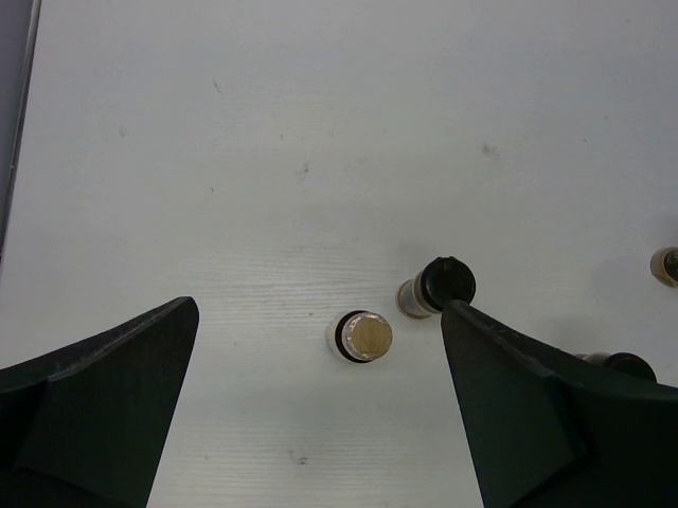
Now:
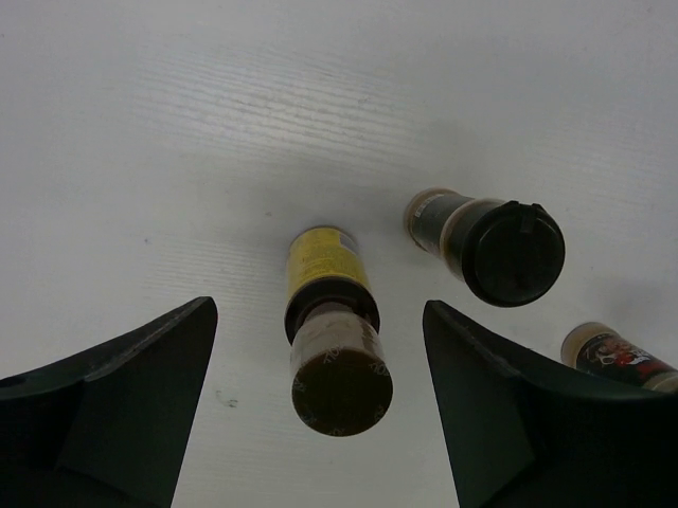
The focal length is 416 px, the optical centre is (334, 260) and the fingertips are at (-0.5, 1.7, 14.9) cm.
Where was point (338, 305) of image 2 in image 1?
[364, 313]
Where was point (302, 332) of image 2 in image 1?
[345, 327]
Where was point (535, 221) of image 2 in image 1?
[452, 262]
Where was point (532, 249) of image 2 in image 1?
[455, 277]
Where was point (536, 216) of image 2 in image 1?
[453, 261]
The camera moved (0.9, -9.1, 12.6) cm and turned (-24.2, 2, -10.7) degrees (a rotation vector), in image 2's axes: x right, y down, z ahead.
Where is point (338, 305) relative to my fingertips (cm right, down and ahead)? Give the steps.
Same point in image 1: (364, 313)
Lens distortion: small
Without the rotation = (364, 313) rotated by (24.2, -2, 10.7) degrees = (356, 138)
Disparity in y = 138 - 305 = -167 px
Pixels from centre = 138 - 260 = -122 px
Depth = (focal length * move down - pixels from centre * move ahead) / disparity = (416 * (-9.1) - (-122) * 12.6) / (-167) = (-3785.6 - (-1537.2)) / (-167) = -2248.4 / (-167) = 13.5 cm
Right of the camera = (x - centre x) * depth / focal length = (338 - 334) * 13.5 / 416 = 0.1 cm
Down from the camera = (y - centre y) * depth / focal length = (305 - 260) * 13.5 / 416 = 1.5 cm
From the fingertips = (right, down, depth) - fingertips = (0.1, 1.5, 13.5) - (-0.5, 1.7, 14.9) = (0.6, -0.2, -1.4) cm
Would closing now pinch that exact spot? maybe
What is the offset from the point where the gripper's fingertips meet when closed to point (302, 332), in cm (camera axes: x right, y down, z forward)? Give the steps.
Same point in image 1: (345, 327)
Lens distortion: small
Without the rotation = (345, 327) rotated by (24.2, -2, 10.7) degrees = (334, 149)
Disparity in y = 149 - 332 = -183 px
Pixels from centre = 149 - 260 = -111 px
Depth = (focal length * move down - pixels from centre * move ahead) / disparity = (416 * (-9.1) - (-111) * 12.6) / (-183) = (-3785.6 - (-1398.6)) / (-183) = -2387 / (-183) = 13.0 cm
Right of the camera = (x - centre x) * depth / focal length = (302 - 334) * 13.0 / 416 = -1.0 cm
Down from the camera = (y - centre y) * depth / focal length = (332 - 260) * 13.0 / 416 = 2.2 cm
From the fingertips = (right, down, depth) - fingertips = (-1.0, 2.2, 13.0) - (-0.5, 1.7, 14.9) = (-0.5, 0.5, -1.9) cm
Would closing now pinch that exact spot? maybe
